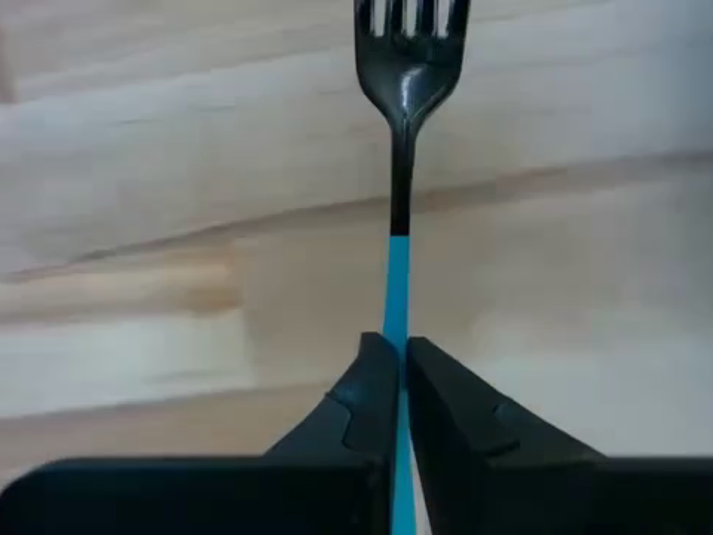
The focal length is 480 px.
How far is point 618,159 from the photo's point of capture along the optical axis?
12.0cm

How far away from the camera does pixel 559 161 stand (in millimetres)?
120

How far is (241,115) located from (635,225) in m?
0.105

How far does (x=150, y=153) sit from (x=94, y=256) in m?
0.034

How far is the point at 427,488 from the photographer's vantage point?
0.085 m

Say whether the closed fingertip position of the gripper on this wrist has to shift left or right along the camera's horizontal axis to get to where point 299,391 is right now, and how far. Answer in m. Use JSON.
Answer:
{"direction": "left", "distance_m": 0.027}

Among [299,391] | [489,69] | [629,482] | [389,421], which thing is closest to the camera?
[629,482]

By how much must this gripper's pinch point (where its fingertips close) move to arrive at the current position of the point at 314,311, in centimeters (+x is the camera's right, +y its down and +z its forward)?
(-2.2, -0.8, 2.4)

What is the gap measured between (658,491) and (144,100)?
0.131 meters

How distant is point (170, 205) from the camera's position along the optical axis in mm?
129

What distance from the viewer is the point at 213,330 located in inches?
5.38

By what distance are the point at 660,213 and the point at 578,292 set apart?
0.028 m

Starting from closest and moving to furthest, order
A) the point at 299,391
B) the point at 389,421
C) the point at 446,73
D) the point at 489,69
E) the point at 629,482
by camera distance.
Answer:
the point at 629,482 → the point at 389,421 → the point at 446,73 → the point at 489,69 → the point at 299,391

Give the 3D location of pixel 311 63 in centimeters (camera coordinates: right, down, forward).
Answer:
(-1.1, -5.0, 11.9)

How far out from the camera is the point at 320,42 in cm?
11.7

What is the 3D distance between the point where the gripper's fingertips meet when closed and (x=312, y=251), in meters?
0.039

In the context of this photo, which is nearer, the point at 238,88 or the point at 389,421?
the point at 389,421

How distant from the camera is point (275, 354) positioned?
0.137m

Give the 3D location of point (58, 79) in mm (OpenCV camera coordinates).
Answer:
(-77, -48, 123)

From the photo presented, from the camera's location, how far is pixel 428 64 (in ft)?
0.307

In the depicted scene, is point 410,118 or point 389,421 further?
point 410,118

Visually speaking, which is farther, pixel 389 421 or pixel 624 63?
pixel 624 63

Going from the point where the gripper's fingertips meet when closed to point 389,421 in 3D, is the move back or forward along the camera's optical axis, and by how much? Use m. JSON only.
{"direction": "back", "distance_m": 0.042}

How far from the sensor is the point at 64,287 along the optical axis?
13.6 centimetres

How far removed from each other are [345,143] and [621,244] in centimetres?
7.6

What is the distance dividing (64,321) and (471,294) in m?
0.117

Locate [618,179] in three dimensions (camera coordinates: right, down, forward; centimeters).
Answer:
(6.6, -2.2, 12.1)
